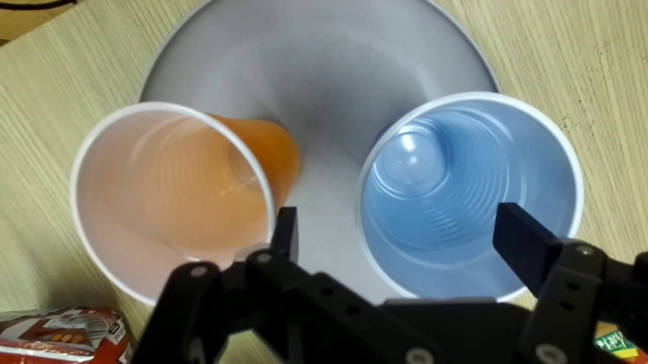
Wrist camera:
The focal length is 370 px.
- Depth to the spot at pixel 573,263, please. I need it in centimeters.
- Approximately 10.9 cm
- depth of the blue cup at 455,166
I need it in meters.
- Approximately 0.251 m
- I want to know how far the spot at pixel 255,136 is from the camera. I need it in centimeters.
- Approximately 19.0 cm
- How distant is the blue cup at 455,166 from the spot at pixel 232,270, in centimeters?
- Approximately 18.2 cm
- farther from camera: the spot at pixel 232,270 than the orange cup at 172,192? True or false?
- False
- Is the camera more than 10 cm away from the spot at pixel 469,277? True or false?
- True
